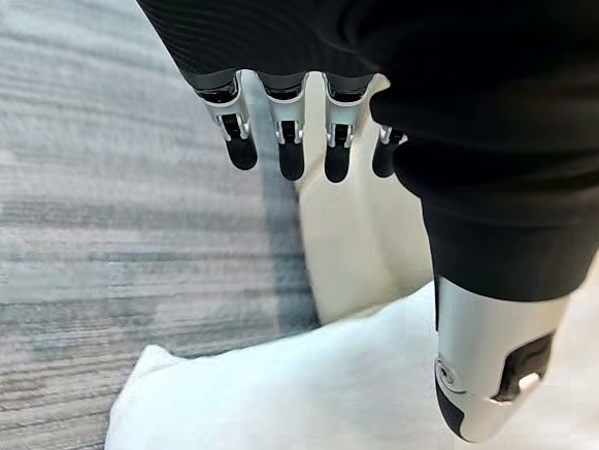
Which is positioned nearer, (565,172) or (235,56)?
(565,172)

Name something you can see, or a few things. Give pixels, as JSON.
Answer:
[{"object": "cushion", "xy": [285, 405]}]

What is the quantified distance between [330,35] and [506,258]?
0.06 metres

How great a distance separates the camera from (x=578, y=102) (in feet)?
0.15

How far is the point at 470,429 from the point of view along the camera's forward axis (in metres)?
0.09

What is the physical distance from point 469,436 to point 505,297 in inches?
2.21

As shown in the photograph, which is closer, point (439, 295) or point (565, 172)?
point (565, 172)

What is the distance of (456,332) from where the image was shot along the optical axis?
77 mm

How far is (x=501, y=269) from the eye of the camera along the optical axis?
0.197ft

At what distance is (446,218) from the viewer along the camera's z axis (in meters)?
0.06

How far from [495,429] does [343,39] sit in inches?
4.34

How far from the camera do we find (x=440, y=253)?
0.224 feet

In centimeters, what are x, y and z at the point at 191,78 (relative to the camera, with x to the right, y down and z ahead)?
(-3.6, -4.9, 11.2)

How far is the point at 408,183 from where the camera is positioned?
64 millimetres

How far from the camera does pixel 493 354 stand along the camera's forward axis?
0.238 feet

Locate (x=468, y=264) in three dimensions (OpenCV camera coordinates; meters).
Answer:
(0.034, 0.008, 0.063)

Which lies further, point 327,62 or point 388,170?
point 388,170

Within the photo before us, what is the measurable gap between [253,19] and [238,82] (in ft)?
0.22
